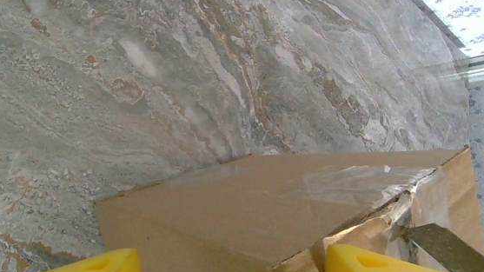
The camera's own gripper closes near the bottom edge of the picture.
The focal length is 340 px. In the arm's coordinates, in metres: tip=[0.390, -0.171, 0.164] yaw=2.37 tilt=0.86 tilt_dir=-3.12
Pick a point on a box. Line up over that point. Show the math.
Box: at (237, 215)
Going straight down, the gripper lands at: (229, 265)
Offset right in the image ≈ 0.023 m
Offset up in the image ≈ 0.010 m
Image right, in the arm's axes = (cos(yaw), sin(yaw)) = (cos(2.37), sin(2.37)) = (-0.717, 0.697)
Image up, in the arm's axes = (-sin(yaw), cos(yaw)) = (-0.697, -0.717)
Move = offset right * image right + offset up * image up = 0.023 * (-0.717, 0.697) + 0.010 * (-0.697, -0.717) = (-0.023, 0.009) m
Goal = tip + move = (0.390, -0.171) + (-0.023, 0.009) = (0.367, -0.162) m
Length of the move = sqrt((-0.023)^2 + 0.009^2) = 0.025 m
Already lined up (within 0.02 m)? 0.025 >= 0.02, so no
